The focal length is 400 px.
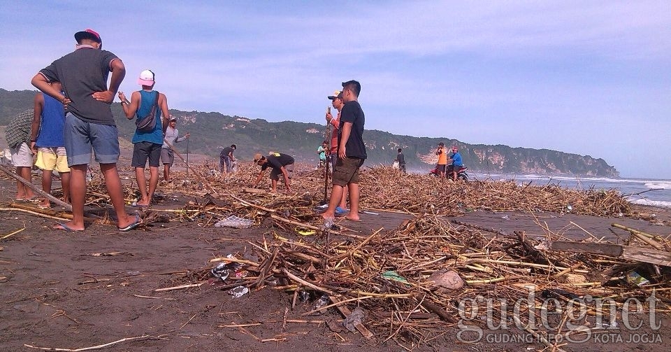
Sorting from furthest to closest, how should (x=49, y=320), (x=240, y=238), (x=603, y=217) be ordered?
(x=603, y=217), (x=240, y=238), (x=49, y=320)

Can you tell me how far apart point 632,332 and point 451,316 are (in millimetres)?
1146

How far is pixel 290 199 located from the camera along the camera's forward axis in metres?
6.29

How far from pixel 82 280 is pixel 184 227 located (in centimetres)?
212

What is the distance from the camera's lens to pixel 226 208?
572 cm

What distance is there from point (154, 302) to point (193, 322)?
42cm

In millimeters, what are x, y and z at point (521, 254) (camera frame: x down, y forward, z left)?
(718, 3650, -1708)

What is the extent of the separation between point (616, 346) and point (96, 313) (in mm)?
3141

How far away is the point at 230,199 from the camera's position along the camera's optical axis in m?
6.48

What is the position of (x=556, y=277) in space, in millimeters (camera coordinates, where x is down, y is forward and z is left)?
(804, 3156, -1754)

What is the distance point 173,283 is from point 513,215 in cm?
697

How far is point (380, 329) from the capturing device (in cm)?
243

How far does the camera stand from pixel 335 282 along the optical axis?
279 cm

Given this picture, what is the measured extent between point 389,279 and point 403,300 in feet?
0.83

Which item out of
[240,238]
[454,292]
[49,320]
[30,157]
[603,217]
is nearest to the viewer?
[49,320]

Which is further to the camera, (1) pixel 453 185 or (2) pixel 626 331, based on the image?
(1) pixel 453 185

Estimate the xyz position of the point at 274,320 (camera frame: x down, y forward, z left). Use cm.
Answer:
(90, 247, 38)

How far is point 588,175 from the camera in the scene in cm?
7562

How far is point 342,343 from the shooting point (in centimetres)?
227

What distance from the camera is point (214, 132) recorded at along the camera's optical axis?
4916 centimetres

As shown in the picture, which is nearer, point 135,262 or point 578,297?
point 578,297

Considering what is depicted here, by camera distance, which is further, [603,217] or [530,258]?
[603,217]

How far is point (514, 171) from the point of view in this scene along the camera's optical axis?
73375 millimetres
